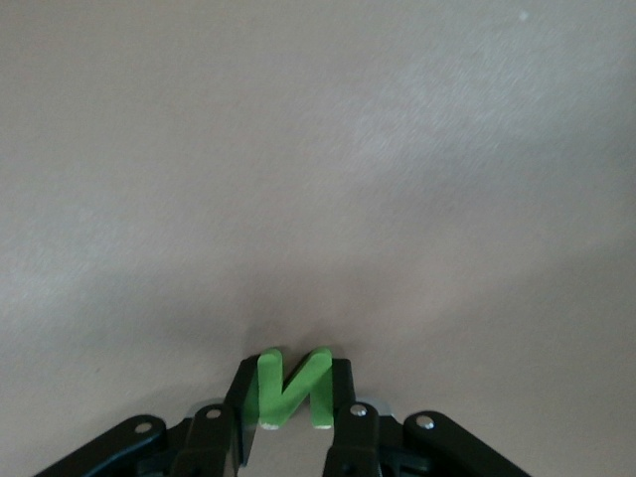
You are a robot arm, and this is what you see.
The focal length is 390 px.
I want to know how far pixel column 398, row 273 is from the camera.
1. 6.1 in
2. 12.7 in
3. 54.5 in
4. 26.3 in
1.
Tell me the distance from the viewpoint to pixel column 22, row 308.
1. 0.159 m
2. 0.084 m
1.
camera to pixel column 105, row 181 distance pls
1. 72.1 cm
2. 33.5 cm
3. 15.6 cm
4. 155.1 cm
3.
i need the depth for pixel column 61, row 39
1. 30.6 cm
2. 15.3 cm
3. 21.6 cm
2.
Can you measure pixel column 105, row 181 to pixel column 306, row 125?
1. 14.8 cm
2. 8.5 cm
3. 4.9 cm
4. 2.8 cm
2.
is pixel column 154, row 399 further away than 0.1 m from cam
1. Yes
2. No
1.
